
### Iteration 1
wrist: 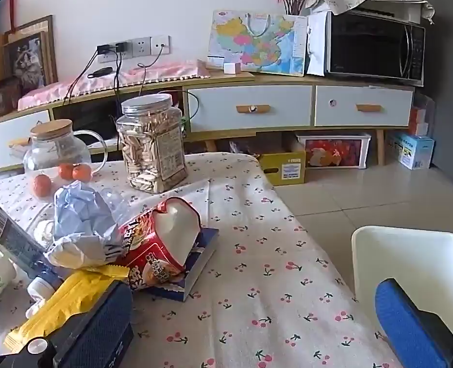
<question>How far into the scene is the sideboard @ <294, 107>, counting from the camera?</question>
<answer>Looking through the camera, the sideboard @ <294, 107> is about 110.6 centimetres away.</answer>
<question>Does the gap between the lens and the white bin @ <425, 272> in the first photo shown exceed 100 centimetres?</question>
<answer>No.</answer>
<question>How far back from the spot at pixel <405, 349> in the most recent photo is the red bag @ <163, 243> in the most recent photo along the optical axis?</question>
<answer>The red bag @ <163, 243> in the most recent photo sits deeper in the scene than the spot at pixel <405, 349> in the most recent photo, by 20.2 centimetres.</answer>

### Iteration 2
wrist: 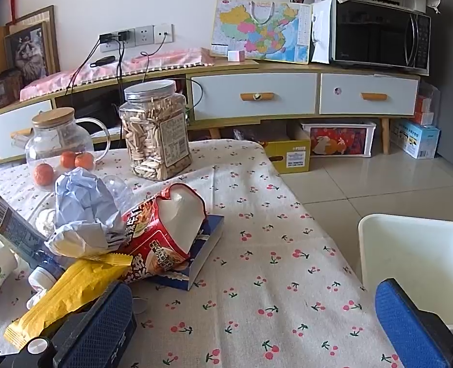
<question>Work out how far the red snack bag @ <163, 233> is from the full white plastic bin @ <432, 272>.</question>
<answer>A string stretched from the red snack bag @ <163, 233> to the full white plastic bin @ <432, 272> would measure 47.4 centimetres.</answer>
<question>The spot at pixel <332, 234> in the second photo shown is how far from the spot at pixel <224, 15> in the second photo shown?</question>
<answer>The spot at pixel <224, 15> in the second photo shown and the spot at pixel <332, 234> in the second photo shown are 99.0 centimetres apart.</answer>

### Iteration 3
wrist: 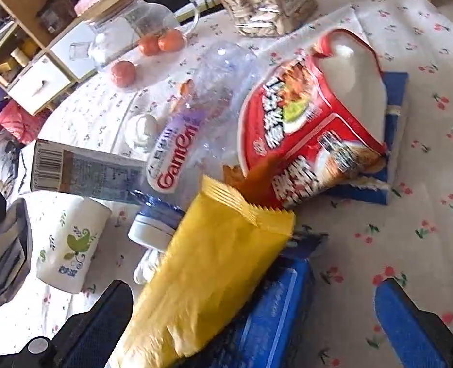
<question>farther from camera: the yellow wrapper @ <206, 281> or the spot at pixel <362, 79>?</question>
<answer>Between the yellow wrapper @ <206, 281> and the spot at pixel <362, 79>, the more distant from the lens is the spot at pixel <362, 79>.</answer>
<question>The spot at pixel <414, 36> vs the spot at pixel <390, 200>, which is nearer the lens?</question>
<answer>Between the spot at pixel <390, 200> and the spot at pixel <414, 36>, the nearer to the camera turns out to be the spot at pixel <390, 200>.</answer>

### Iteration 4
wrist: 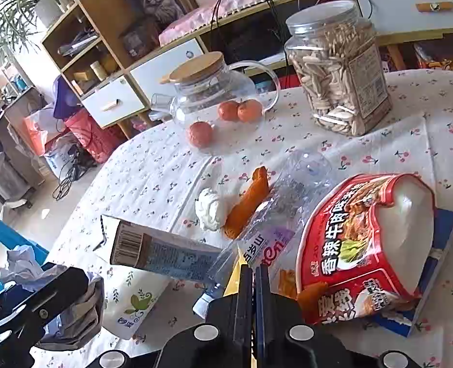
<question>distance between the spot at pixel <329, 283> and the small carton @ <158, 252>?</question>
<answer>The distance from the spot at pixel <329, 283> to the small carton @ <158, 252> is 13.1 centimetres.</answer>
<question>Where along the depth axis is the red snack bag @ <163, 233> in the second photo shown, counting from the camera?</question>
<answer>The distance from the camera to the red snack bag @ <163, 233> in the second photo shown is 26.9 centimetres.</answer>

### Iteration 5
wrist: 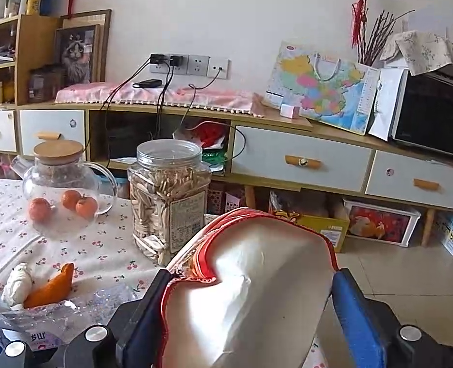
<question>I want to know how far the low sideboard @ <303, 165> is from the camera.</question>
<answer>In this image, the depth of the low sideboard @ <303, 165> is roughly 98.2 centimetres.</answer>
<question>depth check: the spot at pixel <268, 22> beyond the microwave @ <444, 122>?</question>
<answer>Yes.</answer>
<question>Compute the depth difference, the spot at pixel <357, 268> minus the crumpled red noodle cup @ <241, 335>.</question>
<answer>The depth gap between the crumpled red noodle cup @ <241, 335> and the farther spot at pixel <357, 268> is 83.3 centimetres.</answer>
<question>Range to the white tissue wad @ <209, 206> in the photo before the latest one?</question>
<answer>The camera sees the white tissue wad @ <209, 206> in the photo before the latest one at a depth of 30.8 centimetres.</answer>
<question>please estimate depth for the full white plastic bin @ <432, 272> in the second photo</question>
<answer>The distance from the camera to the full white plastic bin @ <432, 272> in the second photo is 43.2 centimetres.</answer>
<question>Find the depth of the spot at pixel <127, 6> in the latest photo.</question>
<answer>The picture puts the spot at pixel <127, 6> in the latest photo at a depth of 111.0 centimetres.</answer>
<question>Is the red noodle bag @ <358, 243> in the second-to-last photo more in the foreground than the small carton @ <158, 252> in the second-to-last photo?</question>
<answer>Yes.</answer>
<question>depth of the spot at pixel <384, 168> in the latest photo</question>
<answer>Measured from the camera, the spot at pixel <384, 168> in the latest photo is 94.4 centimetres away.</answer>
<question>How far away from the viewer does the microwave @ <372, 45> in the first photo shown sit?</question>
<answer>From the lens, the microwave @ <372, 45> in the first photo shown is about 96.6 centimetres away.</answer>
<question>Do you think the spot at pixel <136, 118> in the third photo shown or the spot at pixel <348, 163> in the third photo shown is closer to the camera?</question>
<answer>Comparing the spot at pixel <136, 118> in the third photo shown with the spot at pixel <348, 163> in the third photo shown, the nearer to the camera is the spot at pixel <348, 163> in the third photo shown.</answer>
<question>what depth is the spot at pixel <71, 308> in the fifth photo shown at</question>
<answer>From the lens, the spot at pixel <71, 308> in the fifth photo shown is about 24.6 centimetres away.</answer>
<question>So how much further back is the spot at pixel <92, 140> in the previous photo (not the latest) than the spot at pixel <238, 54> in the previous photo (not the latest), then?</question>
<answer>The depth gap between the spot at pixel <238, 54> in the previous photo (not the latest) and the farther spot at pixel <92, 140> in the previous photo (not the latest) is 62.6 centimetres.</answer>
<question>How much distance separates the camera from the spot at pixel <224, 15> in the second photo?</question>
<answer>The spot at pixel <224, 15> in the second photo appears at a camera distance of 114.9 centimetres.</answer>
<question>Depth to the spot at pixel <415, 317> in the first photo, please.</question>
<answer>Seen from the camera, the spot at pixel <415, 317> in the first photo lies at a depth of 7.2 centimetres.</answer>
